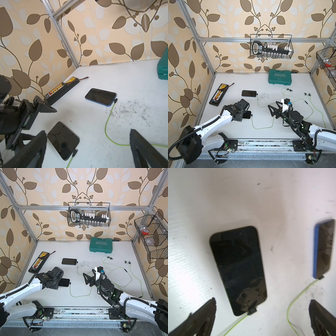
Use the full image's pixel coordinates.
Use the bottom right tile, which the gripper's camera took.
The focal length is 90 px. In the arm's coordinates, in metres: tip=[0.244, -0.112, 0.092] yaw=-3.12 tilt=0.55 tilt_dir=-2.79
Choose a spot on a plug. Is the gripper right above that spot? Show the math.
Plug: at (252, 311)
Going straight down, the gripper lands at: (240, 272)
Offset right in the picture ~ 0.017 m
Offset up in the picture ~ -0.085 m
Picture right, in the arm's axes = (cos(yaw), sin(yaw)) = (cos(-3.12), sin(-3.12)) = (-1.000, -0.022)
Picture up, in the arm's axes = (-sin(yaw), cos(yaw)) = (0.022, -1.000)
Move = offset right * picture right + offset up * picture up = 0.017 * (-1.000, -0.022) + (-0.085) * (0.022, -1.000) = (-0.019, 0.085) m
Target = tip + move = (0.244, -0.112) + (-0.019, 0.085) = (0.225, -0.027) m
Distance to move = sqrt((-0.019)**2 + 0.085**2) = 0.087 m
Lined up (within 0.02 m)? 0.087 >= 0.02, so no
